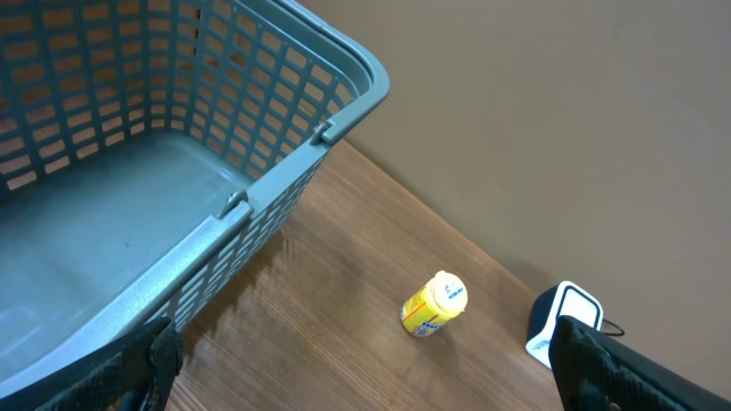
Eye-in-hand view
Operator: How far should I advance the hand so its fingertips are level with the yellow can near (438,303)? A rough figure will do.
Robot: That'd be 30 cm.
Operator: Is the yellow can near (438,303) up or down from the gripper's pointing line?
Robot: It's down in the gripper's frame.
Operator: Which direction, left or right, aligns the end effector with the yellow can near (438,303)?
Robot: From what I can see, right.
